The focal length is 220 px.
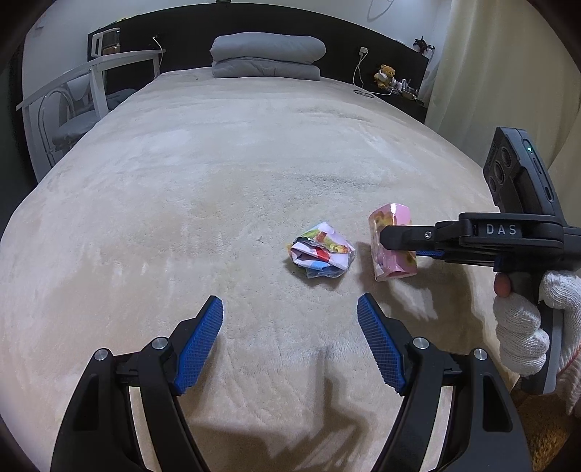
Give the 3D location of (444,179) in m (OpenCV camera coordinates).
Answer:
(0.337, -0.138, 0.399)

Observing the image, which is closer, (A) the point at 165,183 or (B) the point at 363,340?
(B) the point at 363,340

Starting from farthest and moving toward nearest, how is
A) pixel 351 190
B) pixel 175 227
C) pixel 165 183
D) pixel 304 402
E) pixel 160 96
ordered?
pixel 160 96
pixel 351 190
pixel 165 183
pixel 175 227
pixel 304 402

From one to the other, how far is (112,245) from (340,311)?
0.706 feet

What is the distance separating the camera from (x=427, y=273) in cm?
20.6

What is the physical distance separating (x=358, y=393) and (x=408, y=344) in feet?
0.310

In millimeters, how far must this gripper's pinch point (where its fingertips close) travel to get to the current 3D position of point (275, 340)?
42

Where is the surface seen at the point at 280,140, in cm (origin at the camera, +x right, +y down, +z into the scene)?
(-1.8, -16.6, 33.8)

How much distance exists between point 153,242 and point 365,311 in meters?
0.179

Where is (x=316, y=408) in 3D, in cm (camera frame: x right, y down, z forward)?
(1.7, 11.4, 12.3)

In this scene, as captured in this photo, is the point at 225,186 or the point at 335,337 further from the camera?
the point at 225,186

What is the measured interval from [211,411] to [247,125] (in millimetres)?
419

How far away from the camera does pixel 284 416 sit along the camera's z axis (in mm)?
115

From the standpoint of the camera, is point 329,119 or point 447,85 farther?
point 447,85

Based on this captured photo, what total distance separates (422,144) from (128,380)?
767mm

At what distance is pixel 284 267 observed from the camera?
0.191 m

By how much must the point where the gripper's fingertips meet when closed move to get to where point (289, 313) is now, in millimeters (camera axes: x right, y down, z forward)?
(-1, 20, 35)

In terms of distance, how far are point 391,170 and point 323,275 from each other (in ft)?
0.825

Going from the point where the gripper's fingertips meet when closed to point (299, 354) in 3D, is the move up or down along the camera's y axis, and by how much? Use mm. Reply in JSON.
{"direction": "down", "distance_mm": 45}

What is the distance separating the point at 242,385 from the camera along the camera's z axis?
124 mm

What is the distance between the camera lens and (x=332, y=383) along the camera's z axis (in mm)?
136

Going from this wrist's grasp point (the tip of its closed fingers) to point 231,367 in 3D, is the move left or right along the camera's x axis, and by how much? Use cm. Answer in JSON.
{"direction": "left", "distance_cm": 4.0}

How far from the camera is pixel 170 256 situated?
0.172 meters

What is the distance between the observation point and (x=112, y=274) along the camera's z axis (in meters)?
0.147

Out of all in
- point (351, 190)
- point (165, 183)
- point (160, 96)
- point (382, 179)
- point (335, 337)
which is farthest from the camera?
point (160, 96)

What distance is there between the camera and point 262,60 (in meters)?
0.952

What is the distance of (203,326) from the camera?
91mm
